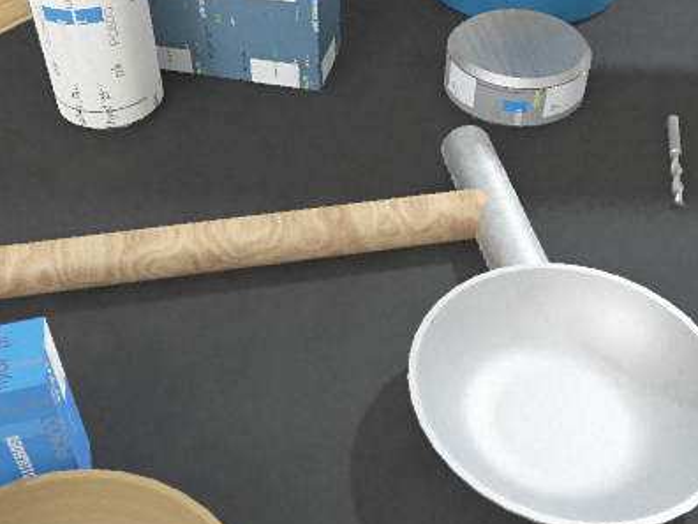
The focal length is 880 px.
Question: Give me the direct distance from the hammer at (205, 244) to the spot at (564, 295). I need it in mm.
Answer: 167 mm

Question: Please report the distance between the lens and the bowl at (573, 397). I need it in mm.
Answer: 379 mm

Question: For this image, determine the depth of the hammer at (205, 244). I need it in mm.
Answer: 417 mm

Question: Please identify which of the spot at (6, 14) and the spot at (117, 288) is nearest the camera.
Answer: The spot at (117, 288)

